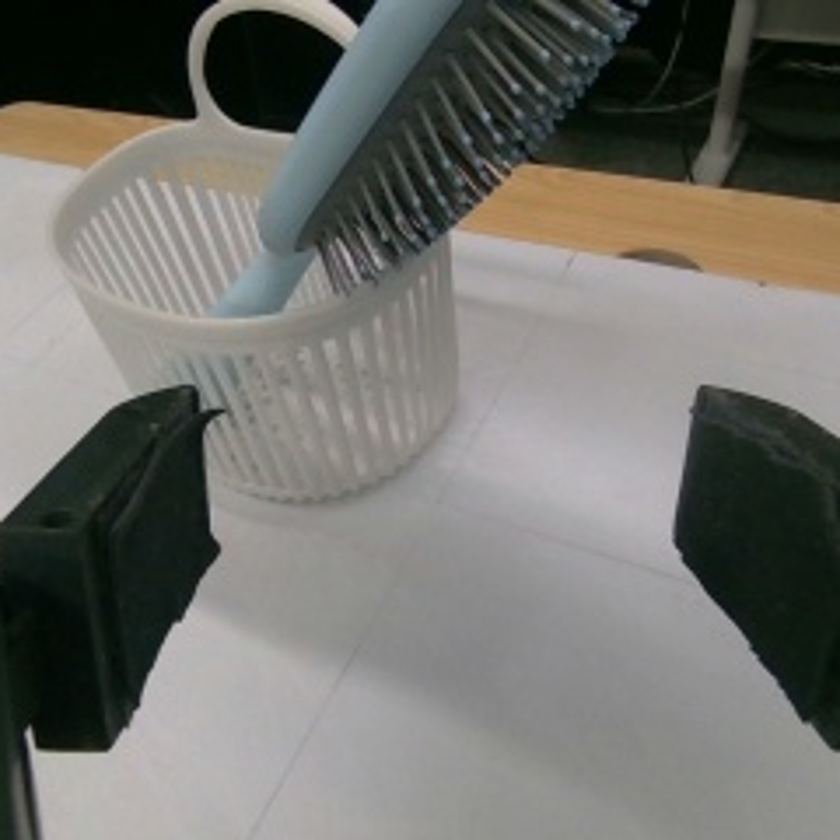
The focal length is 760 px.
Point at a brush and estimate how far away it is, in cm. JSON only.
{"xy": [460, 78], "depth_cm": 15.4}
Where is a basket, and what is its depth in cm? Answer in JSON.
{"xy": [327, 376], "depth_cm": 22.0}
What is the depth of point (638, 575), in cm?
23.6
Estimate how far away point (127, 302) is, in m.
0.211
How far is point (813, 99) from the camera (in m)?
1.693
